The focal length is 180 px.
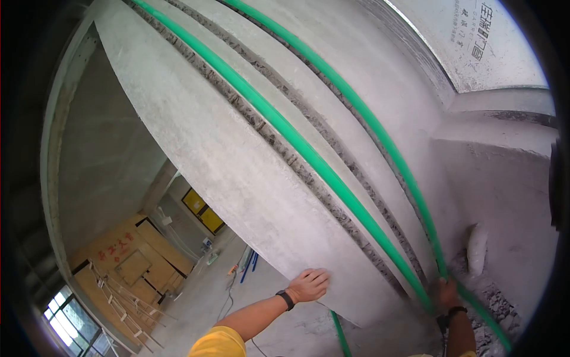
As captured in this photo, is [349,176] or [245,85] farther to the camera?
[349,176]

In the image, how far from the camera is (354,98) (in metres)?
0.342

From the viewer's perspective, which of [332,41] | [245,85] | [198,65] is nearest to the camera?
[245,85]

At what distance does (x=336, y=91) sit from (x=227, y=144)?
0.291m

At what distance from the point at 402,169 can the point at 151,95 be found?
0.698 metres

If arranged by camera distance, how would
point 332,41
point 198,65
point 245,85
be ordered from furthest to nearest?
1. point 198,65
2. point 332,41
3. point 245,85

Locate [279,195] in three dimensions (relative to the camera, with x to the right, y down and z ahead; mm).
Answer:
(-13, 26, 434)

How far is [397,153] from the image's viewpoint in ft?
1.157

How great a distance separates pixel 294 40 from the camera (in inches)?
12.69

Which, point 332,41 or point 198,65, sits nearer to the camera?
point 332,41

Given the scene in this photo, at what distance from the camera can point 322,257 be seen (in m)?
0.470

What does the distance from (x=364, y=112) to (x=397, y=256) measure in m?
0.327

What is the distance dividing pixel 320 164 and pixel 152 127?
47.0 cm

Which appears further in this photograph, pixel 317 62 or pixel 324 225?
pixel 324 225

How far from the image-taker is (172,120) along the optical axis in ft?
1.310

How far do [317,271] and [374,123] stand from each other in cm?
40.2

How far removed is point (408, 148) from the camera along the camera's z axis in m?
0.381

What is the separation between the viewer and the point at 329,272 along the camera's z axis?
1.573 ft

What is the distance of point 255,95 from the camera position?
0.957 feet

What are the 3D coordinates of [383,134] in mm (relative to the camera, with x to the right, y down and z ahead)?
(217, -110, 349)

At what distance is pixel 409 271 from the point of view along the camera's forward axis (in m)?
0.339

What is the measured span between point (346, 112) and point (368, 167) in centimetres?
13.9

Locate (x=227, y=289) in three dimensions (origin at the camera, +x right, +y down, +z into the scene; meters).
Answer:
(-0.717, 1.310, 1.924)
